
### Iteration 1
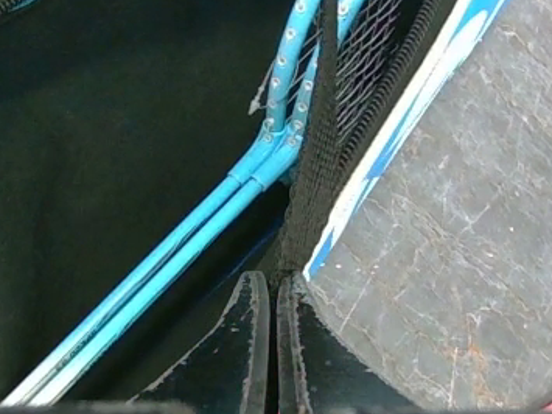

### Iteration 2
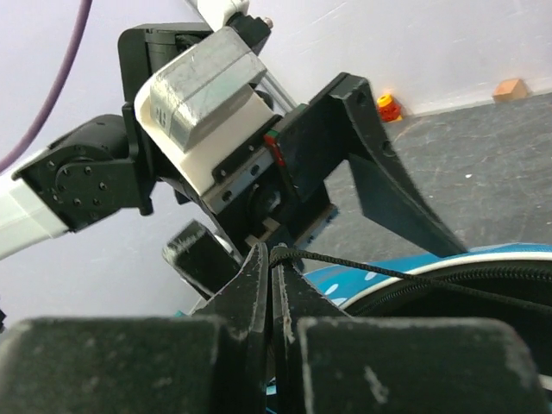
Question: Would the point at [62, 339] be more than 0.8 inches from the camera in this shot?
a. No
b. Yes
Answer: b

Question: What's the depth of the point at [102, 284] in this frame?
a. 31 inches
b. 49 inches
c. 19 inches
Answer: a

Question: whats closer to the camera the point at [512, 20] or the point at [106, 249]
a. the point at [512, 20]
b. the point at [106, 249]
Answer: a

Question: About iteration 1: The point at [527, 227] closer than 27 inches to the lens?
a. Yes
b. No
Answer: a

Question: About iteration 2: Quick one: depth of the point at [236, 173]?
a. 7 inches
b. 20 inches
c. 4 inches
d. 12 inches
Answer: a

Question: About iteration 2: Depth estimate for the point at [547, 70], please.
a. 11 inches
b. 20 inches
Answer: b

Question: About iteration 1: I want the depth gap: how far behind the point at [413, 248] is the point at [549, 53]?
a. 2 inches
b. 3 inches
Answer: b

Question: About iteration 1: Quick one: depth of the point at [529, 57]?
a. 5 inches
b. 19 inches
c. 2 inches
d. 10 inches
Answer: b

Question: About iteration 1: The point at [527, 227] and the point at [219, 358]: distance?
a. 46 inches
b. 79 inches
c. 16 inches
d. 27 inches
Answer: c

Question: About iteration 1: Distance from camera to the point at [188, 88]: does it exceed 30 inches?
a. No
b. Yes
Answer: a

